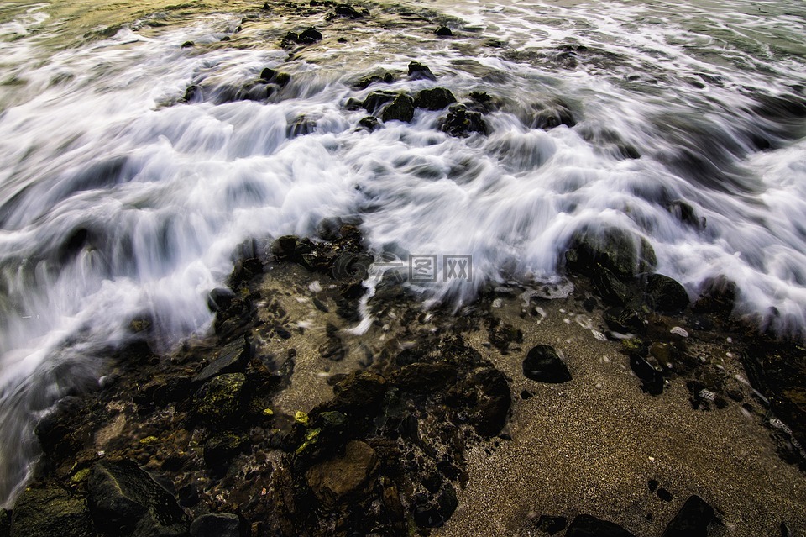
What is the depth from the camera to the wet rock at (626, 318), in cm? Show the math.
Edges: (604, 320), (644, 320)
Actual span across the view ≈ 32.5 cm
Span in pixels = 644 - 604 = 40 px
Focal length ≈ 390 px
Distance = focal length * actual span / span in pixels = 390 * 32.5 / 40 = 316.9 cm
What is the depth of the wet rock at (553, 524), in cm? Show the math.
Edges: (536, 524), (567, 526)
Actual span across the view ≈ 17.0 cm
Span in pixels = sqrt((567 - 536)^2 + (526 - 524)^2) = 31 px
Distance = focal length * actual span / span in pixels = 390 * 17.0 / 31 = 213.9 cm
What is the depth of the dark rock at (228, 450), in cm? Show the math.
Edges: (203, 460), (247, 436)
Actual span across the view ≈ 31.3 cm
Span in pixels = sqrt((247 - 203)^2 + (460 - 436)^2) = 50 px
Distance = focal length * actual span / span in pixels = 390 * 31.3 / 50 = 244.1 cm
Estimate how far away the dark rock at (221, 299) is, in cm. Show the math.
Edges: (208, 296), (235, 296)
Actual span across the view ≈ 24.5 cm
Span in pixels = 235 - 208 = 27 px
Distance = focal length * actual span / span in pixels = 390 * 24.5 / 27 = 353.9 cm
